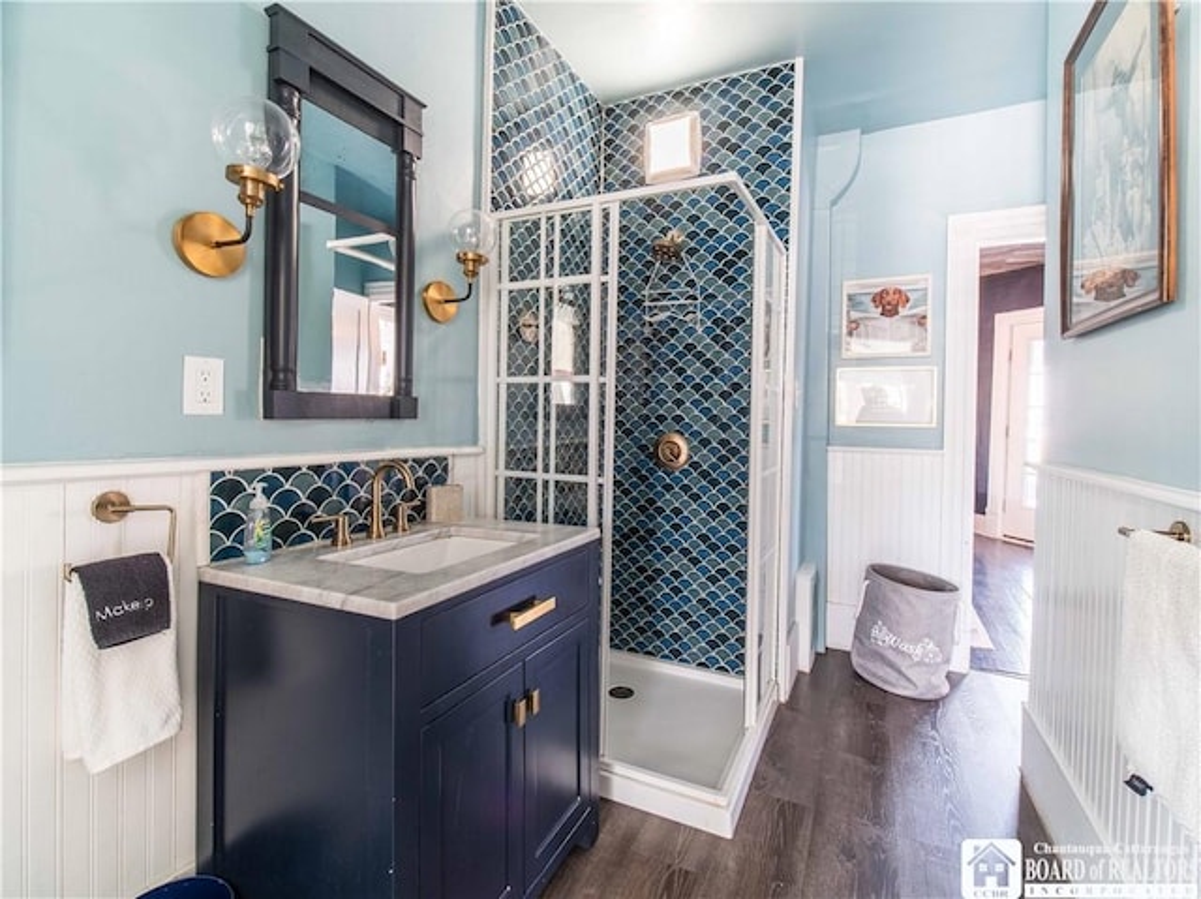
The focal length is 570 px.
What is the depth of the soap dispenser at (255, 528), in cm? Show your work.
Endpoints: (257, 483), (257, 563)
True span: about 17.3 cm
Apparent span = 563 - 483 = 80 px
Distance = focal length * true span / apparent span = 570 * 17.3 / 80 = 123.3 cm
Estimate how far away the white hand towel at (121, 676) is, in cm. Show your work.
Endpoints: (110, 558), (123, 762)
True span: about 36.5 cm
Apparent span = sqrt((123 - 110)^2 + (762 - 558)^2) = 204 px
Distance = focal length * true span / apparent span = 570 * 36.5 / 204 = 102.0 cm
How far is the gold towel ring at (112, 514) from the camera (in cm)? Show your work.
Endpoints: (64, 578), (173, 507)
True span: about 23.8 cm
Apparent span = sqrt((173 - 64)^2 + (578 - 507)^2) = 130 px
Distance = focal length * true span / apparent span = 570 * 23.8 / 130 = 104.4 cm
